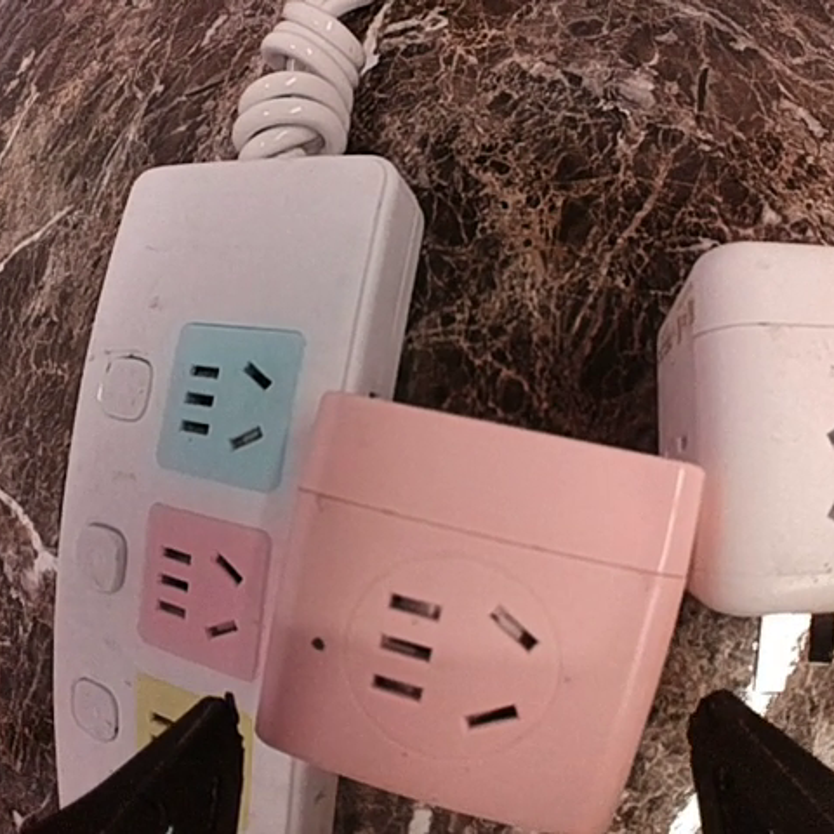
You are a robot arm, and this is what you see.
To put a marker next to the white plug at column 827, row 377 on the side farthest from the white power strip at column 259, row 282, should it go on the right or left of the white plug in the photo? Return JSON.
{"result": "right"}
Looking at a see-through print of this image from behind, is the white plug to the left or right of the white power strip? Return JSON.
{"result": "left"}
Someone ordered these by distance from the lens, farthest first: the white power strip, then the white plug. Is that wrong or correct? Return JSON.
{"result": "correct"}
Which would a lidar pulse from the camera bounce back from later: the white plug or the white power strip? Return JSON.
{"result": "the white power strip"}
